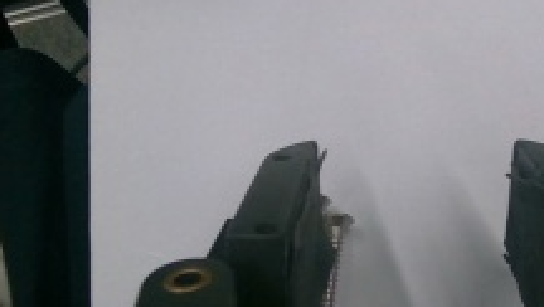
Compare the spot at pixel 341,56 with the spot at pixel 114,275: which one is closer to the camera?
Answer:
The spot at pixel 114,275
Quick check: how far is the spot at pixel 96,39 from the spot at pixel 109,217?
Answer:
60 mm
I'm trying to figure out if the spot at pixel 96,39 or the spot at pixel 96,212 is closer to the camera. Which?
Answer:
The spot at pixel 96,212
Does the gap between the lens and the spot at pixel 109,217 exceed 200 mm?
Answer:
No
The spot at pixel 202,46 — depth?
Answer:
157 mm
At what distance from the camera does the spot at pixel 1,184 appear?
Answer:
218 mm
